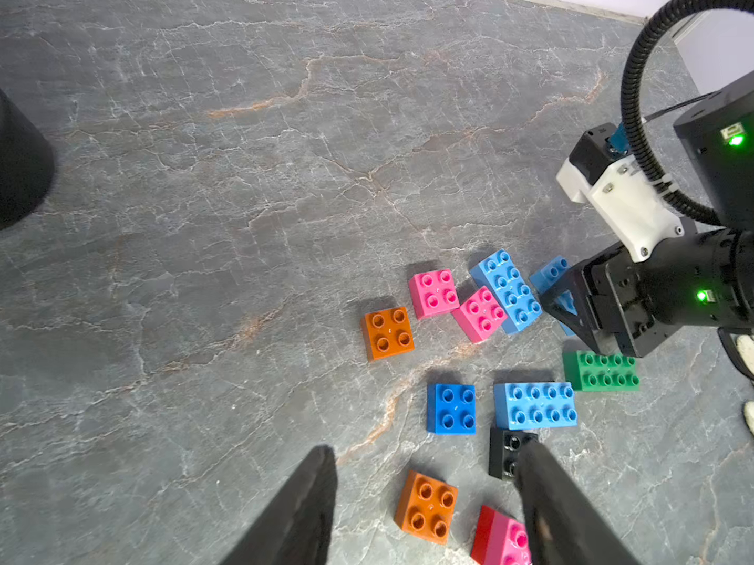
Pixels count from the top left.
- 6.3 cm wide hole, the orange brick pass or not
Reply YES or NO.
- YES.
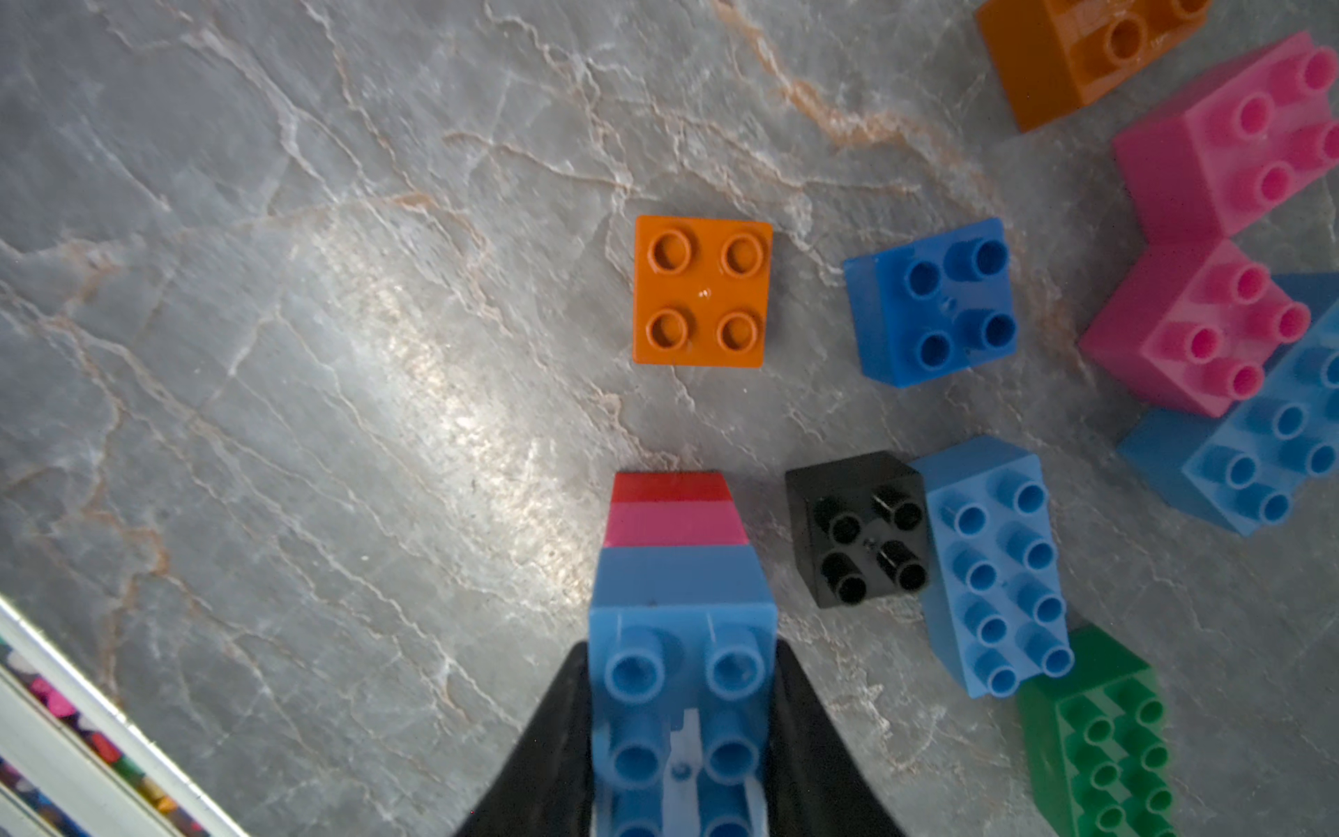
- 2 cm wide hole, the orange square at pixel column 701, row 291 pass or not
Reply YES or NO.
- NO.
